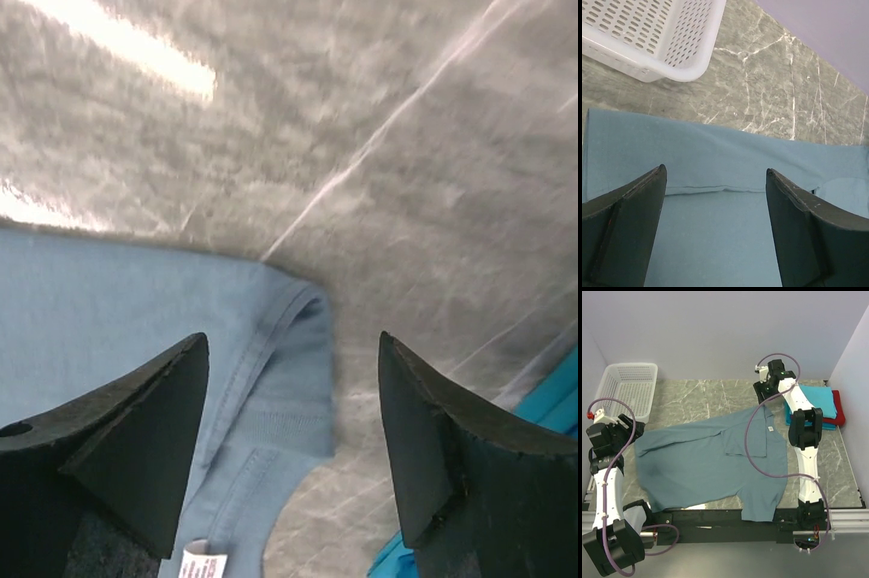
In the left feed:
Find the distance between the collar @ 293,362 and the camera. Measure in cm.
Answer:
Depth: 19.5cm.
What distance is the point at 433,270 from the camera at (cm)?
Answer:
About 18.5cm from the camera.
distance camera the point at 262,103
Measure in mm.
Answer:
I'd estimate 167mm.
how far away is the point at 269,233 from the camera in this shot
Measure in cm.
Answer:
I'd say 18.3cm.
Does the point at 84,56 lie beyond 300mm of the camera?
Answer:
no
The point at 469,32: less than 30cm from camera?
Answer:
yes
